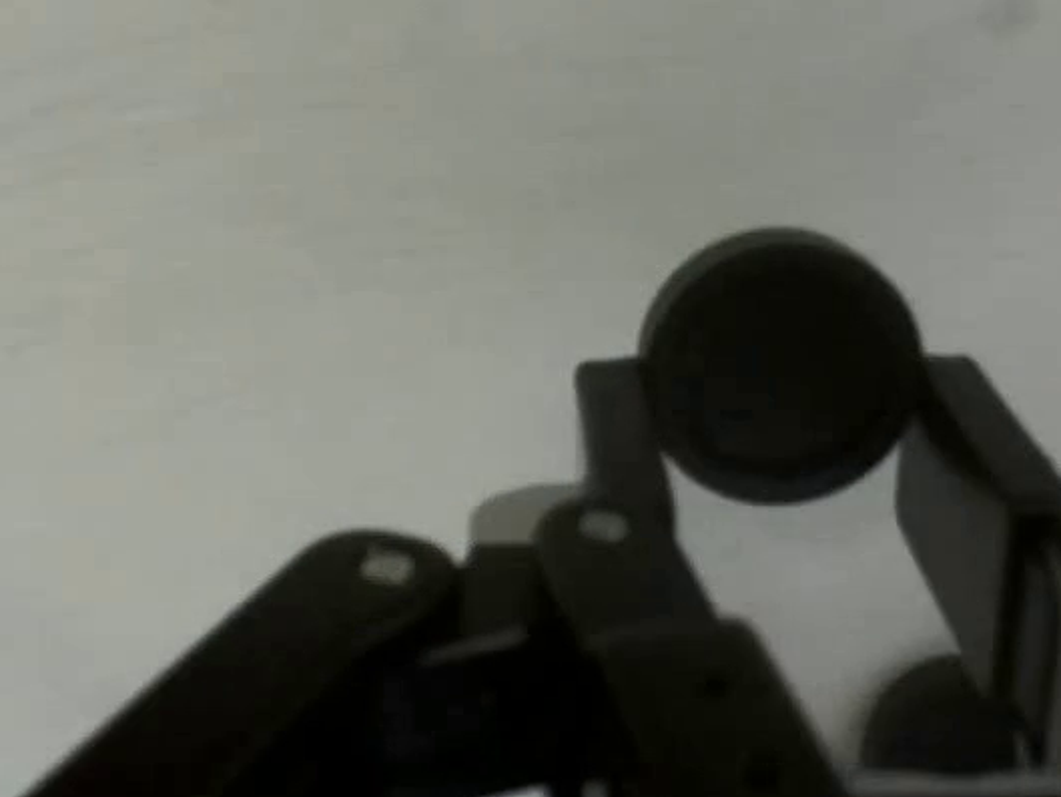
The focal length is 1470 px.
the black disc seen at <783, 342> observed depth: 6.1 inches
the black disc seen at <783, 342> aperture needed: 1.1 inches
